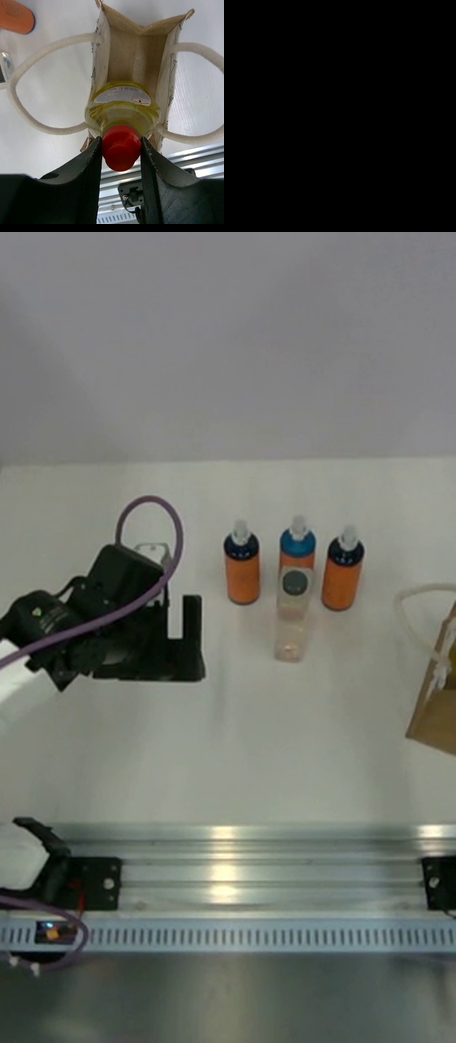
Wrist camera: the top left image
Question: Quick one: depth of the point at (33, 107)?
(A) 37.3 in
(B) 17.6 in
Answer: B

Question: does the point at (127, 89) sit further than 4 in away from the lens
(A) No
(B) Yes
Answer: B

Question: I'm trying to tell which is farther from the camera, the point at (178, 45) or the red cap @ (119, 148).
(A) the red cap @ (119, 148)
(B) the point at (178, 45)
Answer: B

